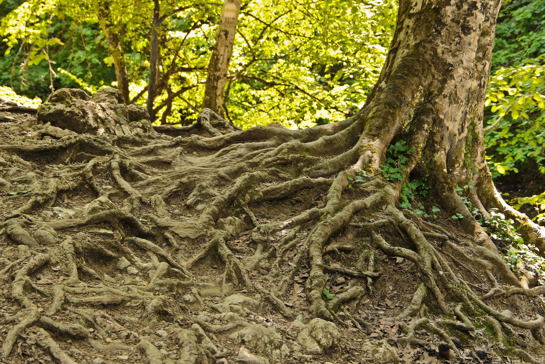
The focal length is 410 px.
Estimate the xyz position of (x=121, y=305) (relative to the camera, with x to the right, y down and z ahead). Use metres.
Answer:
(-1.07, 0.87, 2.88)

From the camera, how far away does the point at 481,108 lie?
5.93 metres

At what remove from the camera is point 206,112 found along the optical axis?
24.9 ft

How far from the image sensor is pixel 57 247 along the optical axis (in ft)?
10.5

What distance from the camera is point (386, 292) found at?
12.6 feet

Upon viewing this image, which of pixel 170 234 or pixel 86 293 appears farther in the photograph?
pixel 170 234

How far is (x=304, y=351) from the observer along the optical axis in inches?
113

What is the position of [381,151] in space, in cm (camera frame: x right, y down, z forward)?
(143, -40, 534)

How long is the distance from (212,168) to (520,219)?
15.6ft

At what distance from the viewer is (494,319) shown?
379 centimetres

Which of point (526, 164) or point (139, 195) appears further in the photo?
point (526, 164)

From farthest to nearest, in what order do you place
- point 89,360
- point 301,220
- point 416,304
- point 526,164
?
point 526,164
point 301,220
point 416,304
point 89,360

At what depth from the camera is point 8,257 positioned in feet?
9.64

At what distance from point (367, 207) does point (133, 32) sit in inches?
488

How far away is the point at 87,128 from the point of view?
19.8ft

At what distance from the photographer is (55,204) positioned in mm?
4098

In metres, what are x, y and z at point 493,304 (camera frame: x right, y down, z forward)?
(2.26, 1.26, 4.17)

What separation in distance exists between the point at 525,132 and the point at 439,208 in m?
6.10

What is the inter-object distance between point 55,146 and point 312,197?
3338mm

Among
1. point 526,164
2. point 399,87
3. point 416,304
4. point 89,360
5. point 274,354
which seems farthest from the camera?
point 526,164

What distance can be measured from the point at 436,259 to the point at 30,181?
430 cm

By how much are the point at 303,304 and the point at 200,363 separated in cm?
121

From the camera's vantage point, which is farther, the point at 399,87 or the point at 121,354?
the point at 399,87
